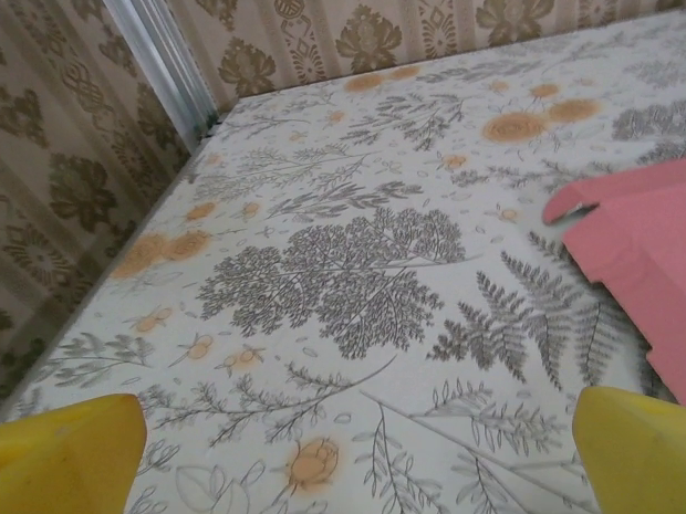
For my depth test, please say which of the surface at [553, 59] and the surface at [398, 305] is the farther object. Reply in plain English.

Between the surface at [553, 59] and the surface at [398, 305], the greater distance from the camera belongs to the surface at [553, 59].

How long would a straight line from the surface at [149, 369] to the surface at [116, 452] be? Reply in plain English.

The distance of the surface at [149, 369] from the surface at [116, 452] is about 15.3 cm.

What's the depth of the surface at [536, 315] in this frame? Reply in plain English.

The surface at [536, 315] has a depth from the camera of 18.7 cm.

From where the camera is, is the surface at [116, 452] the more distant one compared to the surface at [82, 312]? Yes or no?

no

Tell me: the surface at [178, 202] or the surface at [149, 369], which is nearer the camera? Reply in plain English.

Of the surface at [178, 202] and the surface at [149, 369], the one in front from the camera's view is the surface at [149, 369].

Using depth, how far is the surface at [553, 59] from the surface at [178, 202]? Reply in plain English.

The distance separating the surface at [553, 59] and the surface at [178, 202] is roughly 33.4 cm.

